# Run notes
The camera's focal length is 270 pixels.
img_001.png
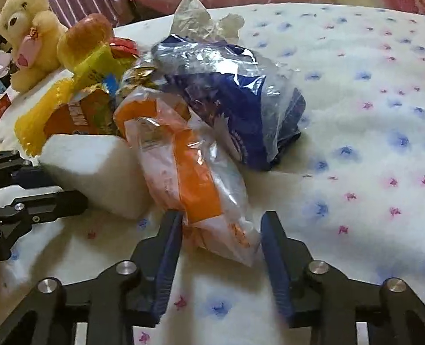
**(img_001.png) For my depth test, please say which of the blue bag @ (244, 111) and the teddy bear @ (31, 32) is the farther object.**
Probably the teddy bear.

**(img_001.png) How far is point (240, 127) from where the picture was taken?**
12.1 centimeters from the camera.

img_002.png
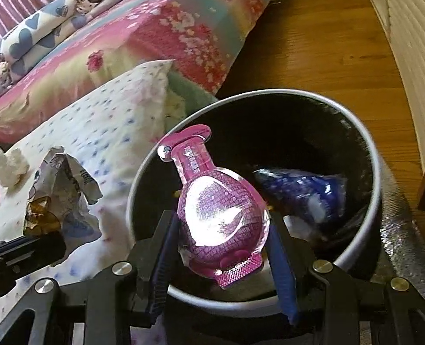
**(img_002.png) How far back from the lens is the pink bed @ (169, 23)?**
It's about 69.5 centimeters away.

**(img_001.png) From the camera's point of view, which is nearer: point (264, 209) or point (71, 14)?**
Point (264, 209) sits closer.

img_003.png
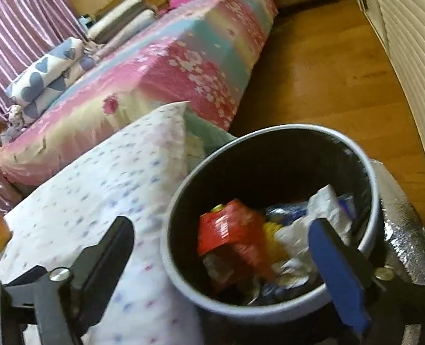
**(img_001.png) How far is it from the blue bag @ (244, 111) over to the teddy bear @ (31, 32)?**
Approximately 48.1 centimeters.

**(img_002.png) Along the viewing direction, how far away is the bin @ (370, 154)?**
Looks like 15.1 centimeters.

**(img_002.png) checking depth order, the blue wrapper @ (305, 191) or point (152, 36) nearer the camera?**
Pretty sure it's the blue wrapper @ (305, 191).

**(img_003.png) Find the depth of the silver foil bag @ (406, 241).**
That's 31.3 centimeters.

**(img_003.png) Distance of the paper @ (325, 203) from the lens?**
24.0 centimeters.

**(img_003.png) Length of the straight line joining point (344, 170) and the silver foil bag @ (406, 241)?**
approx 20.0 centimeters

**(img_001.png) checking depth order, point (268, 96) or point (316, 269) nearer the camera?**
Point (316, 269) is in front.

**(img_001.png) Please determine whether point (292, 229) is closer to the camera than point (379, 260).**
no

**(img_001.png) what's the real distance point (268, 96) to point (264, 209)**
It's about 5.3 centimeters.

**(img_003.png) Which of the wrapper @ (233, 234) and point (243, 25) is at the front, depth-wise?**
The wrapper @ (233, 234), by the look of it.

